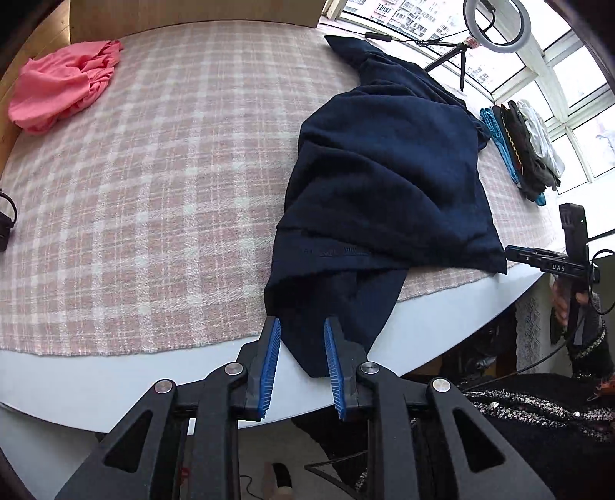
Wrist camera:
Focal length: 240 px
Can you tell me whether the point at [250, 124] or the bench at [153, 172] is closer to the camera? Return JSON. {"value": "bench at [153, 172]"}
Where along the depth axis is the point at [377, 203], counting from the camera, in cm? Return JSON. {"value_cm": 24.0}
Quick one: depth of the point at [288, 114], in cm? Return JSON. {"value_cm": 27.6}
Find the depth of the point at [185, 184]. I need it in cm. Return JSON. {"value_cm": 21.7}
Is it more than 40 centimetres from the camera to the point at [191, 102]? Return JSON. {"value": false}
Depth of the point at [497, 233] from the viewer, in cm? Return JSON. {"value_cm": 38.2}
